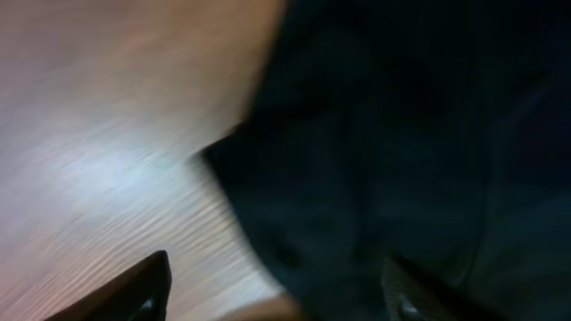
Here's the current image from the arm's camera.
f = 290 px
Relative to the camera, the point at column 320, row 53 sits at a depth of 11.4cm.
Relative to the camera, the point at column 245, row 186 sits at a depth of 13.8cm.
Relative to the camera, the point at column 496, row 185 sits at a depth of 13.8cm.
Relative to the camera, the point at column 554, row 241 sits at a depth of 14.6cm.
